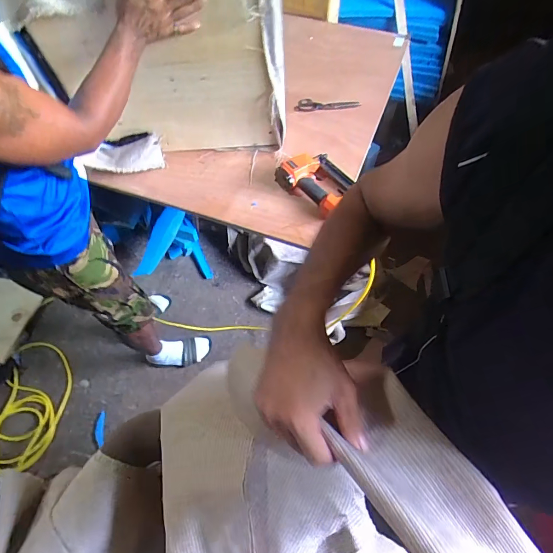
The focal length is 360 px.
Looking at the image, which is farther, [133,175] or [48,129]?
[133,175]

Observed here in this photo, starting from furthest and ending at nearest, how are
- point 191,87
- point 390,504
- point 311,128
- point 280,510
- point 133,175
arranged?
1. point 311,128
2. point 133,175
3. point 191,87
4. point 280,510
5. point 390,504

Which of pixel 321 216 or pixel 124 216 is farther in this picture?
pixel 124 216

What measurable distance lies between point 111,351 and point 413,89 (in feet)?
5.904

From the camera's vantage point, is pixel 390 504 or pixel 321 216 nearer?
pixel 390 504

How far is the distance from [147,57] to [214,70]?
0.494ft

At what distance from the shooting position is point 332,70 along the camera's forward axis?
1224 mm

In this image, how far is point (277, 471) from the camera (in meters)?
0.576

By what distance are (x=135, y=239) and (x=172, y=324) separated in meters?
0.466

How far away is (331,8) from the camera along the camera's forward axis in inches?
57.02

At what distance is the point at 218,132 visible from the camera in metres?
1.016

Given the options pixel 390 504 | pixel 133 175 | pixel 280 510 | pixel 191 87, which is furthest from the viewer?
pixel 133 175

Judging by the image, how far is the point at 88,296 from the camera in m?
0.953

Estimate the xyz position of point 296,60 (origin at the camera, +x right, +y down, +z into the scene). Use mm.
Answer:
(68, -753, 1264)

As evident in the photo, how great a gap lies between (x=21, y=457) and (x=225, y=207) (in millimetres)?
1195

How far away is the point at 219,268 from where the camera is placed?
1731mm

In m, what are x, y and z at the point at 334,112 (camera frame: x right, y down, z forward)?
(0.182, -0.517, 1.146)

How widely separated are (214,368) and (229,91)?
0.691 metres

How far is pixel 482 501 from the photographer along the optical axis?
32.6cm

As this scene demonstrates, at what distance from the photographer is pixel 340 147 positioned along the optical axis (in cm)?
109.5

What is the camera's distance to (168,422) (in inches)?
24.30

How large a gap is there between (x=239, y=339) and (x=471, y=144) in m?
1.371

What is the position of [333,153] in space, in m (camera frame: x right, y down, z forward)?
(0.171, -0.368, 1.092)
